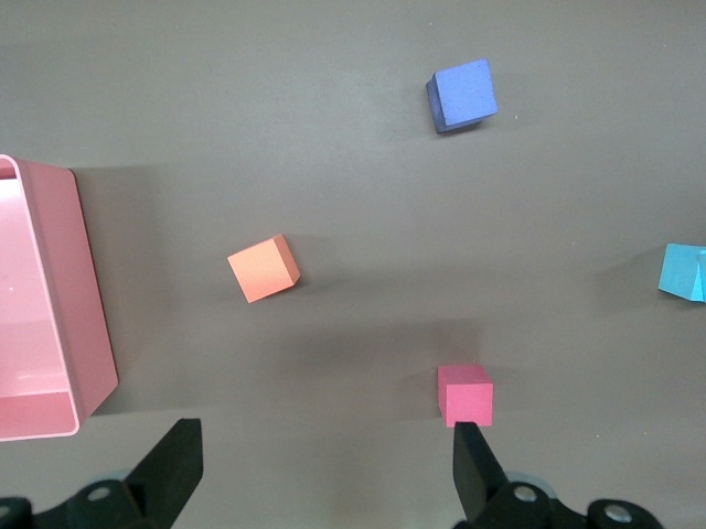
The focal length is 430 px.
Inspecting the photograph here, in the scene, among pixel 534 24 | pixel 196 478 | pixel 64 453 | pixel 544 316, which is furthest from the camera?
pixel 64 453

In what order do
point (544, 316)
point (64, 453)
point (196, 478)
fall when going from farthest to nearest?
point (64, 453)
point (544, 316)
point (196, 478)

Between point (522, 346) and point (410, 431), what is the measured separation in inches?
7.74

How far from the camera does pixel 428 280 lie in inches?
22.17

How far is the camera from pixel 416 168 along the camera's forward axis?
0.534m

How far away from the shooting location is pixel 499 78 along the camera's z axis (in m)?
0.513

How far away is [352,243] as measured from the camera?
1.814 ft

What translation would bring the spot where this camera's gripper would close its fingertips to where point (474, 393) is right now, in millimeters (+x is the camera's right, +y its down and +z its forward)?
(158, 94, 368)

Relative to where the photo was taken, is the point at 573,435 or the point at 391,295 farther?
the point at 573,435

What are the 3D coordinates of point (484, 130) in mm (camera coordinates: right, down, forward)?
(158, -171, 525)

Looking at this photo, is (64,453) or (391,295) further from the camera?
(64,453)

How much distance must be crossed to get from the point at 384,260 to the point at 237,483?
394mm

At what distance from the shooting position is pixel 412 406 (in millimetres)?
600

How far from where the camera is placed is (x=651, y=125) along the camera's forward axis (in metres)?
0.524

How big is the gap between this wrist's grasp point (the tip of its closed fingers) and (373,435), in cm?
47.9

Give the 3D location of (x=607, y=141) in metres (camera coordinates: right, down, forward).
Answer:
(0.312, -0.159, 0.528)

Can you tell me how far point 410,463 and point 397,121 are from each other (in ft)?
1.554

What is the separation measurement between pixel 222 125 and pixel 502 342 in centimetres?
46.1

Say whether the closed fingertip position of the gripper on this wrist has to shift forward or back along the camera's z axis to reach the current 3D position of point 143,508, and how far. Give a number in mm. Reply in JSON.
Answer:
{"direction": "back", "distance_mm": 52}

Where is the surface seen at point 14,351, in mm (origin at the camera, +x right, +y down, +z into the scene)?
(-467, 112, 579)

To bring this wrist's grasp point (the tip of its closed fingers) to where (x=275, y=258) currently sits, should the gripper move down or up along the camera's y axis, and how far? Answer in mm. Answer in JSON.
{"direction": "up", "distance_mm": 75}

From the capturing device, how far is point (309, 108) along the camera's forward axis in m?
0.520

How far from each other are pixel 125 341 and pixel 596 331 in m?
0.642

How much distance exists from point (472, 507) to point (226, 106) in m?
0.515

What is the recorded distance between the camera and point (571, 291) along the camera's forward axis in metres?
0.567

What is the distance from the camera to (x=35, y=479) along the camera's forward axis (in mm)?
622
